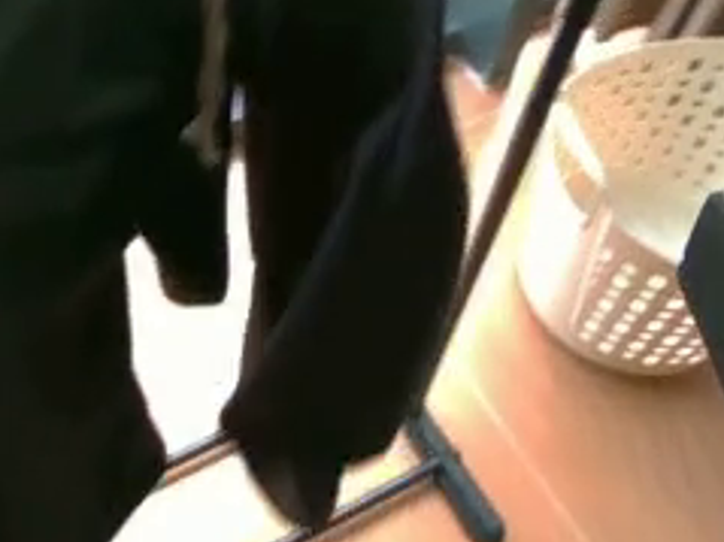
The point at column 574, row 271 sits 1.29 metres from the camera.
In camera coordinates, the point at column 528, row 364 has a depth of 1.41 metres.
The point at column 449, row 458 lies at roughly 1.29 metres from the camera.
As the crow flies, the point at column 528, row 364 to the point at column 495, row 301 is 0.11 metres.
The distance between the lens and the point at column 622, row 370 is 1.42 metres.
